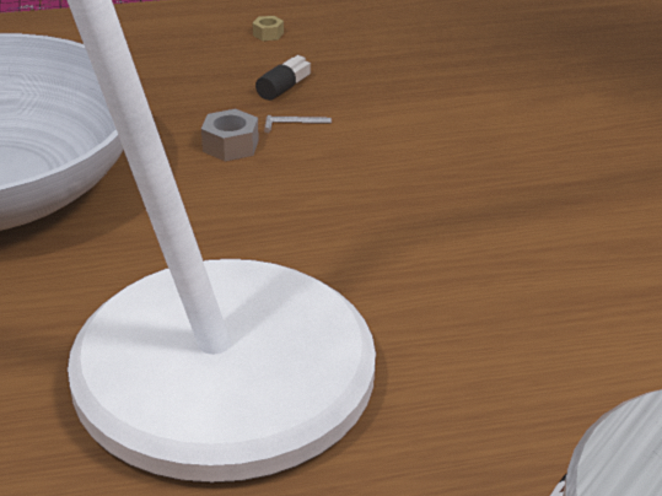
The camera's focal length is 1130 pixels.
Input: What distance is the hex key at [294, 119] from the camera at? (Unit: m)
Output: 0.586 metres
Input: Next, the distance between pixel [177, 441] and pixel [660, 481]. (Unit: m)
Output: 0.178 metres
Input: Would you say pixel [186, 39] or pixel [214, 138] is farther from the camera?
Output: pixel [186, 39]
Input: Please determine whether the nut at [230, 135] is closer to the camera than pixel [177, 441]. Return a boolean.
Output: false
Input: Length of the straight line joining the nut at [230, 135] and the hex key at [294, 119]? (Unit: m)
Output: 0.049 metres
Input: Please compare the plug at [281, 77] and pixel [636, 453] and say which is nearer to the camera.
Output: pixel [636, 453]
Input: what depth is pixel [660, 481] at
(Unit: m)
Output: 0.249 metres
